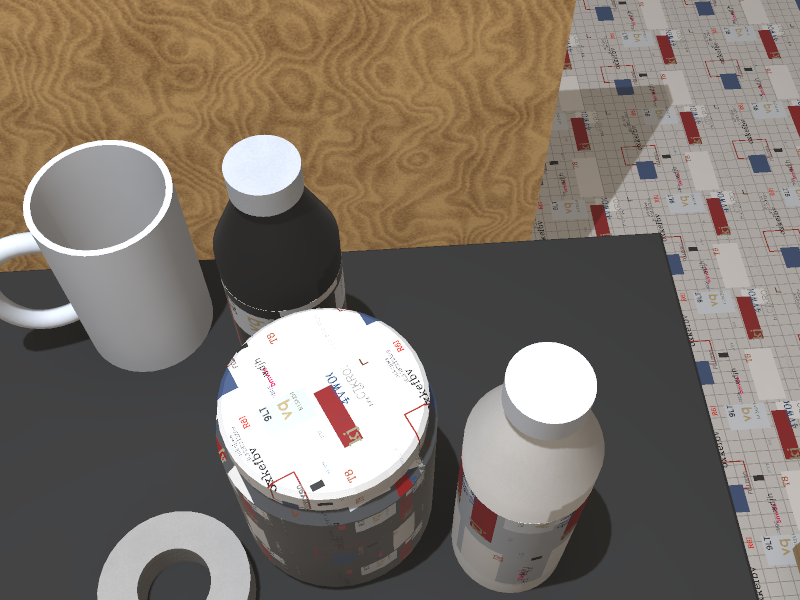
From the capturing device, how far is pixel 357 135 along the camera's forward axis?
0.861m

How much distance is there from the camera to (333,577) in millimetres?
411

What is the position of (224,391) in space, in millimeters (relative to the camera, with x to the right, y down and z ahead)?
(-67, 35, 362)

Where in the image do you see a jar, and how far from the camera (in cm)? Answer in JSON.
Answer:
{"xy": [329, 444], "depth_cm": 35.0}

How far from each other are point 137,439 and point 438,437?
149mm

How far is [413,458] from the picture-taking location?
0.357 metres

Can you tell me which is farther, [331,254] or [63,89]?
[63,89]

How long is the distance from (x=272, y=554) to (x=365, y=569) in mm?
41

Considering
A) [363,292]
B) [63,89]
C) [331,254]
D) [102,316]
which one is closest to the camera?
[331,254]

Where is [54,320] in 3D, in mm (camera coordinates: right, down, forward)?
(-173, 10, 473)

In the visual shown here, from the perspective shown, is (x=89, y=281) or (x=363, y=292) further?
(x=363, y=292)

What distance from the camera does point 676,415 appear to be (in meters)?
0.474

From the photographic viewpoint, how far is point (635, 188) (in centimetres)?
142.1

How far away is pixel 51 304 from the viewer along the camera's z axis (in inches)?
20.12

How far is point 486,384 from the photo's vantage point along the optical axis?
1.588 ft

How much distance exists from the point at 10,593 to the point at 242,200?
219 millimetres

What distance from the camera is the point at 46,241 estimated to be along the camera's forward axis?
40.5cm

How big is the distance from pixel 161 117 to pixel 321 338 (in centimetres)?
51.4
